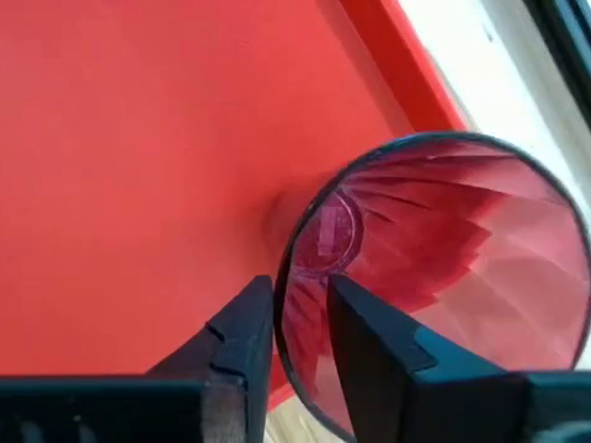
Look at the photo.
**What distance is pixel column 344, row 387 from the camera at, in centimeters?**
9.3 cm

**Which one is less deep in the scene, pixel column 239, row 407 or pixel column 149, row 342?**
pixel column 239, row 407

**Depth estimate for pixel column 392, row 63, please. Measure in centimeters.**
25.1 cm

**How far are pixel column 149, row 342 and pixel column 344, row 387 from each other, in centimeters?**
19.8 cm

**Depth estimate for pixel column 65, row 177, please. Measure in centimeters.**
23.6 cm

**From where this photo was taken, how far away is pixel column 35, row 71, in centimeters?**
22.7 cm

